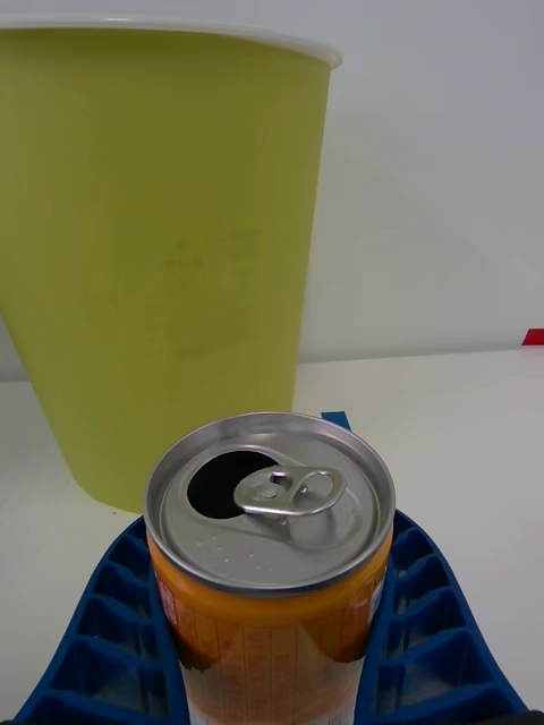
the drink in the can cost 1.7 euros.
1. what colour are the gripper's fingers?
dark blue
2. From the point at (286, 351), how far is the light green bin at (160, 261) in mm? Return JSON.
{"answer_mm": 97}
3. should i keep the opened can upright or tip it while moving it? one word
upright
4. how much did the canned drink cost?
1.7 euros
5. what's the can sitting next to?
it's next to a big yellow-green container.
